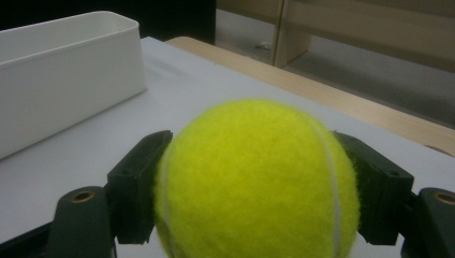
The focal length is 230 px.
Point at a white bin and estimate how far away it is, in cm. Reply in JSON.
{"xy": [71, 62], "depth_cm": 25.1}
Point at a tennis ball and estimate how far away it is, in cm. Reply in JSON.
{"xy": [257, 199], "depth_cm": 5.4}
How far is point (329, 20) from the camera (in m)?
1.40
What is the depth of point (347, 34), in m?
1.39
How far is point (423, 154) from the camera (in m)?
0.27
